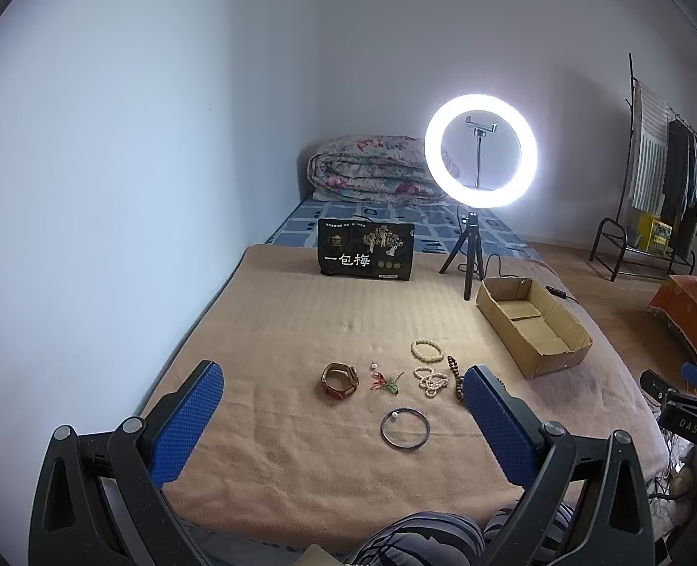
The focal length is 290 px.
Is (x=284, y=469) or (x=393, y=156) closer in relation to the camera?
(x=284, y=469)

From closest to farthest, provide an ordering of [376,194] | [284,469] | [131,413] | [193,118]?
[284,469], [131,413], [193,118], [376,194]

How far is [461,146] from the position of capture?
1623mm

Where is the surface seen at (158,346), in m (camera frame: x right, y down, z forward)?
(-0.346, 0.116, 0.435)

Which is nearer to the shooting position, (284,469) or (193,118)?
(284,469)

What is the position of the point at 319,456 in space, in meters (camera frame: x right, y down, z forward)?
(-0.036, 0.229, 0.332)

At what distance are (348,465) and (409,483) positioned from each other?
0.270 ft

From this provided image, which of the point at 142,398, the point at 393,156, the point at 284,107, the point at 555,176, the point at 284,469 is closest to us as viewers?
the point at 284,469

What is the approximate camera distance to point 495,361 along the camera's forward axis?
1.555 ft

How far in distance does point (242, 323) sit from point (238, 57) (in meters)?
0.694

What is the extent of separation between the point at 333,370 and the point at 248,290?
0.319 metres

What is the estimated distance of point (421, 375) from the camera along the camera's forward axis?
456mm

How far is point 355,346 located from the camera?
20.46 inches

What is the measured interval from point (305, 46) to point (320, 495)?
1677mm

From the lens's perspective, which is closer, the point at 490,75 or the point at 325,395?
the point at 325,395

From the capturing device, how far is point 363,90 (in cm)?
146.8

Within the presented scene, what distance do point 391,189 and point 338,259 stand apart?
2.599 ft

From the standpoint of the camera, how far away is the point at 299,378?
1.474 feet

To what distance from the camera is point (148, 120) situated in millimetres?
334

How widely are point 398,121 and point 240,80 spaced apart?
121.8cm

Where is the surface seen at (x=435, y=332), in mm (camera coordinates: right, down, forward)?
(173, 98, 549)

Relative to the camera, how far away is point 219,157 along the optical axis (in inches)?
23.44

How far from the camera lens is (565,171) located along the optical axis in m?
1.577
